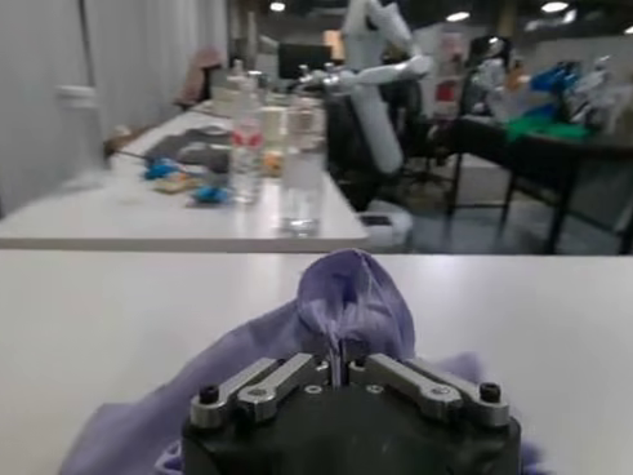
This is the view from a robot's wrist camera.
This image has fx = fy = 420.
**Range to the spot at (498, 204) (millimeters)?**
3390

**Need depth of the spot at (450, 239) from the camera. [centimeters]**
277.8

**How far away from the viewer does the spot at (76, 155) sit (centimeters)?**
82.7

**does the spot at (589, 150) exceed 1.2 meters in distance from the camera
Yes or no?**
yes

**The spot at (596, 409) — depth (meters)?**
0.345

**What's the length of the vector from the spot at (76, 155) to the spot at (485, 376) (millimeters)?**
821

